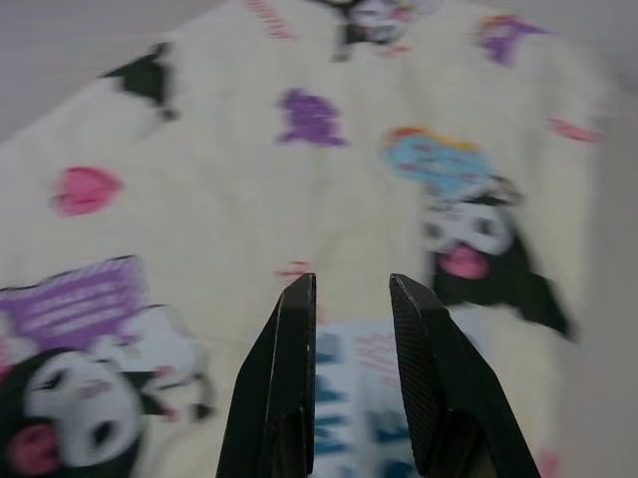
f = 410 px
> width of the pink heart seen at x=87, y=189? Tell me briefly.
The estimated width of the pink heart seen at x=87, y=189 is 6.0 cm.
